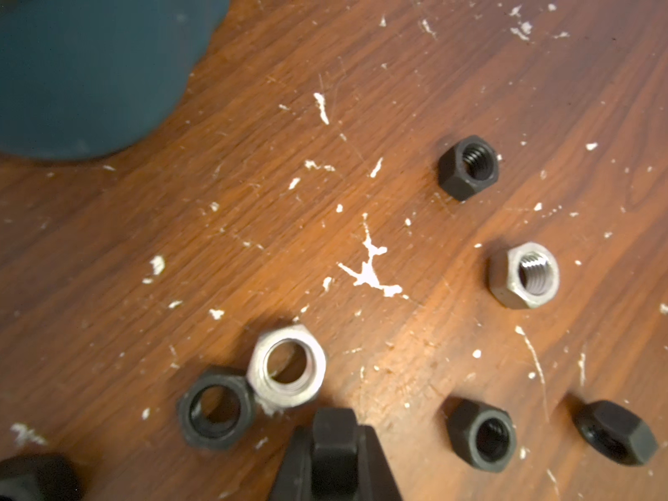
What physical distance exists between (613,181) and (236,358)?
0.20 metres

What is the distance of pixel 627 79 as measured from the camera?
0.543ft

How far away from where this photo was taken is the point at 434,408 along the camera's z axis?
10.6cm

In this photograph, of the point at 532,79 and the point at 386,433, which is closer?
the point at 386,433

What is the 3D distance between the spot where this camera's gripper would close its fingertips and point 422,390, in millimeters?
39

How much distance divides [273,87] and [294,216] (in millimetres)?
49

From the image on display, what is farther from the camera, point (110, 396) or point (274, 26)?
point (274, 26)

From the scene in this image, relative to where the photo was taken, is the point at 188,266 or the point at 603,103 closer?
the point at 188,266

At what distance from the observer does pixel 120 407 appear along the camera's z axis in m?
0.08

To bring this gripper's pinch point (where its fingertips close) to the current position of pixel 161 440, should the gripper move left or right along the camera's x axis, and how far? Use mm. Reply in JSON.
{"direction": "left", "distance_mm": 54}

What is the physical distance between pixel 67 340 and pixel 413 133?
5.61 inches

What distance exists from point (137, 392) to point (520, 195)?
6.69 inches

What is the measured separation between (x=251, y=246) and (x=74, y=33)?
0.08 meters

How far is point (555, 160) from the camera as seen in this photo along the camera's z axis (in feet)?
0.47

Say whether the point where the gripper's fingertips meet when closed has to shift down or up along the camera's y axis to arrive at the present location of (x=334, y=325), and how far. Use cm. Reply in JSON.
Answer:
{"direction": "up", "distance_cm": 3.1}

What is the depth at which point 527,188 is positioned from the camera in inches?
5.35

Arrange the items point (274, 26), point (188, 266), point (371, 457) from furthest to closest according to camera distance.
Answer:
1. point (274, 26)
2. point (188, 266)
3. point (371, 457)

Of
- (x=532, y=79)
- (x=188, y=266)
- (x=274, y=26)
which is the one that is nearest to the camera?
(x=188, y=266)

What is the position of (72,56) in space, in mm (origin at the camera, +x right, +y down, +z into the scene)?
(-84, -58, 94)

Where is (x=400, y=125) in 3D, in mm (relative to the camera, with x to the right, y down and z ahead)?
(28, -49, 125)

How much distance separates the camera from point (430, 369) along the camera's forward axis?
4.28 inches

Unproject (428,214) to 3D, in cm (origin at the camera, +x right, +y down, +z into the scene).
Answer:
(4.0, -1.4, 12.1)

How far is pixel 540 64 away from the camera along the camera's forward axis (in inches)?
5.95

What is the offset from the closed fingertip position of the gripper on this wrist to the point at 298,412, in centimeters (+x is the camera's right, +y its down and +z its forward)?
(-1.2, -0.4, 0.4)

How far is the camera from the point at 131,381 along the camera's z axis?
8.5 cm

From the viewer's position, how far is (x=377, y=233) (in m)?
0.11

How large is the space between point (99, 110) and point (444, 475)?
6.71 inches
